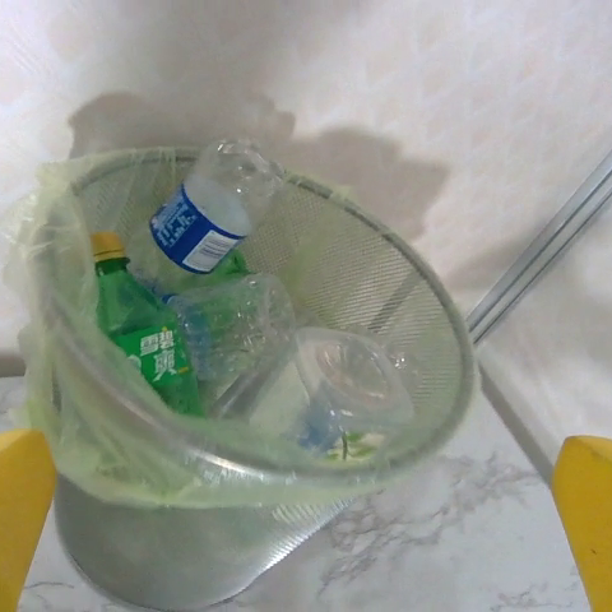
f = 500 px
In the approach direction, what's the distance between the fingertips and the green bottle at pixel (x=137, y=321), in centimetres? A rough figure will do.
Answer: 16 centimetres or so.
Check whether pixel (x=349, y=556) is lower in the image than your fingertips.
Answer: Yes.
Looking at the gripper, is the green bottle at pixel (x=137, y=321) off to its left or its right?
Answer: Going by the photo, left.
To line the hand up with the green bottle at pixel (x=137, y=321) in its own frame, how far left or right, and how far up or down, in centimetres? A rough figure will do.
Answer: Move 9 centimetres to the left and 7 centimetres down.
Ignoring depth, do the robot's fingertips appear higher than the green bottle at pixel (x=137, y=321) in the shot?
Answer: No.
